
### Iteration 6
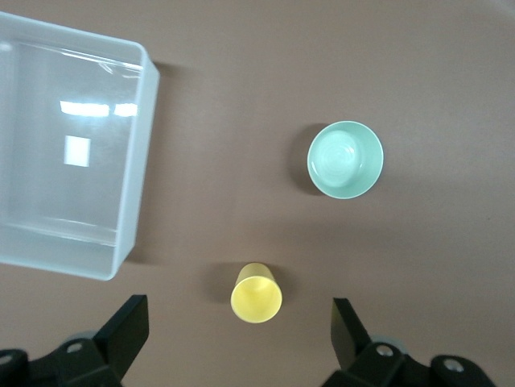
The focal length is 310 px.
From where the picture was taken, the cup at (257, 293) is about 0.543 meters away.

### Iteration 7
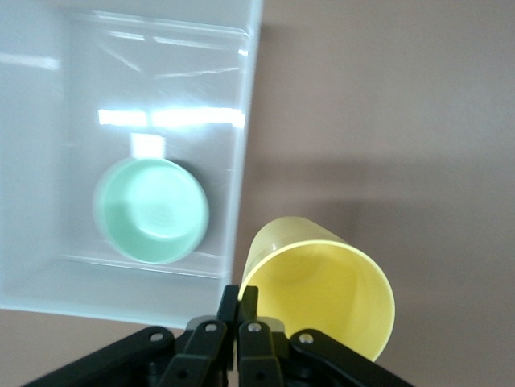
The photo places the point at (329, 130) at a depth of 0.366 meters.

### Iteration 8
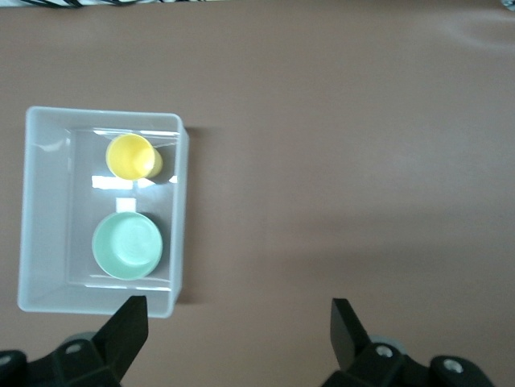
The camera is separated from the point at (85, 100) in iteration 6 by 0.491 meters.
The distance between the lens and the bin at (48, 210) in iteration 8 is 0.542 meters.
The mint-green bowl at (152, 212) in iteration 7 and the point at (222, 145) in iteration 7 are 0.119 meters apart.
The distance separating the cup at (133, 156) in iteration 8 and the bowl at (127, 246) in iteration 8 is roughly 0.168 meters.
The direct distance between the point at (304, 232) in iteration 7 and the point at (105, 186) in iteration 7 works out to 0.281 meters.
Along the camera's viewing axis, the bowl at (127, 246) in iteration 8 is 0.586 meters out.
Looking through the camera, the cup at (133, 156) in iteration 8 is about 0.561 meters away.
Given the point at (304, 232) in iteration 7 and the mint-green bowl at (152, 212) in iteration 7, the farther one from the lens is the mint-green bowl at (152, 212) in iteration 7.
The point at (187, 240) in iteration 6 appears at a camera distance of 0.537 meters.
